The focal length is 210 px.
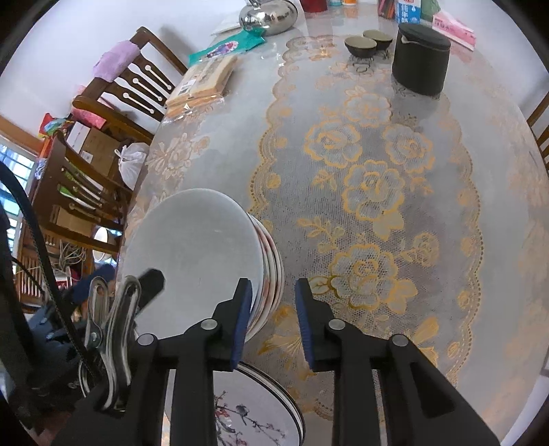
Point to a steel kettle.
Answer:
[269, 15]

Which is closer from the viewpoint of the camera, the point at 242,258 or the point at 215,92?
the point at 242,258

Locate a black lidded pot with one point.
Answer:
(420,58)

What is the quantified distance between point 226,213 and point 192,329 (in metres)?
0.078

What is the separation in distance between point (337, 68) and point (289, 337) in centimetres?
41.3

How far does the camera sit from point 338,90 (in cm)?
26.2

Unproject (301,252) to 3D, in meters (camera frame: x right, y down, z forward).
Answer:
(0.027, 0.024, 0.224)

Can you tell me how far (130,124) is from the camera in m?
0.545

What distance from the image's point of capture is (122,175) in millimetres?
1076

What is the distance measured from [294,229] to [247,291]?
134 mm

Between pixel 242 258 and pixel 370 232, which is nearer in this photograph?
pixel 242 258

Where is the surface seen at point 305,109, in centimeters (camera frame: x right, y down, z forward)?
(4.3, -17.4, 26.8)

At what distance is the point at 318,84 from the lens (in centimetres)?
27.5

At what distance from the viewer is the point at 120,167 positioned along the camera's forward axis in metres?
1.070

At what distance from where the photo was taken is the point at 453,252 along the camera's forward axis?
0.172 m

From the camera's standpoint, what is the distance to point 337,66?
0.277 m

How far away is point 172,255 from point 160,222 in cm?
2.8

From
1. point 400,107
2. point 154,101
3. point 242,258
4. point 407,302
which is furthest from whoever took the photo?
point 154,101

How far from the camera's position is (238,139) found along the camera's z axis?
0.287 m
